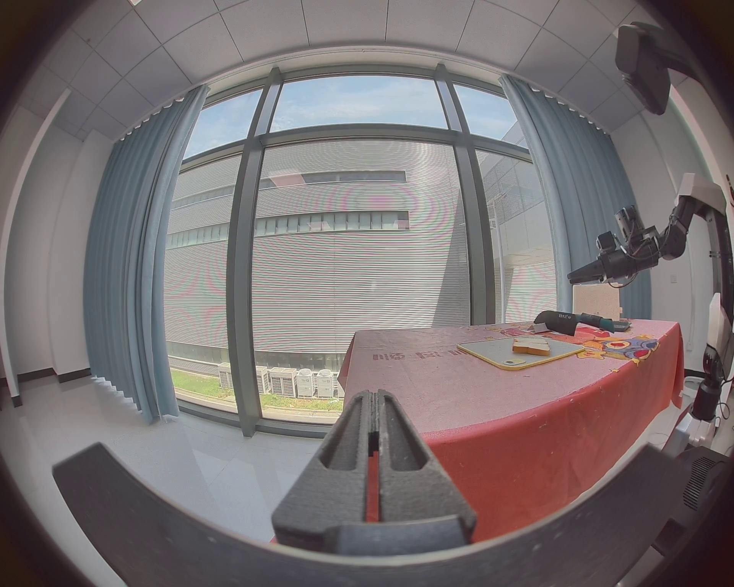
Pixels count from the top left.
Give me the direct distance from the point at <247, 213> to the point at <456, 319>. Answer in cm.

147.1

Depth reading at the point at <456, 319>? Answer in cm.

117.9

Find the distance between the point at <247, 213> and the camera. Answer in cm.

109.7

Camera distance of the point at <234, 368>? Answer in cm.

100.5

